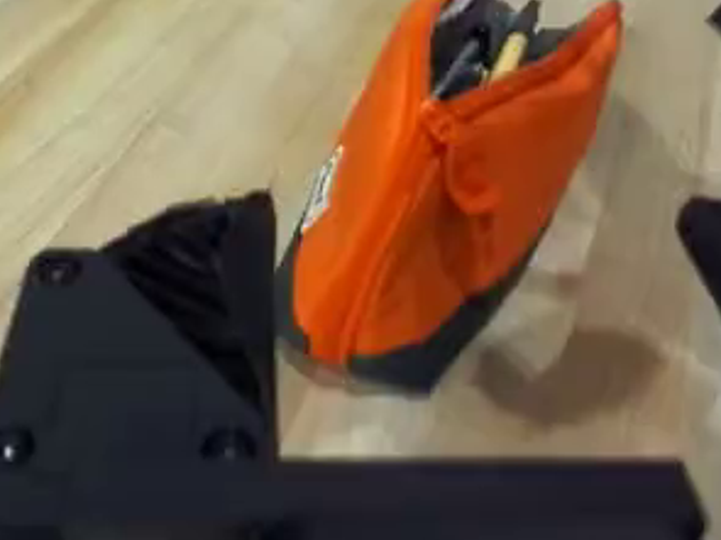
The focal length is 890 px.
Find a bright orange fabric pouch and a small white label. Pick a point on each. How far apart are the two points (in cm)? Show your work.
Bright orange fabric pouch: at (443, 177), depth ≈ 32.6 cm
Small white label: at (323, 179), depth ≈ 38.6 cm
Gap in the image plane ≈ 4.1 cm
Depth gap = 38.6 − 32.6 = 6.0 cm
Total distance = √(gap in the image plane² + depth gap²) = √(4.1² + 6.0²) = 7.3 cm
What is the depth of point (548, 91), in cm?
36.6
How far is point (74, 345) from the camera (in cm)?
15.9
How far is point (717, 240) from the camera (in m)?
0.166
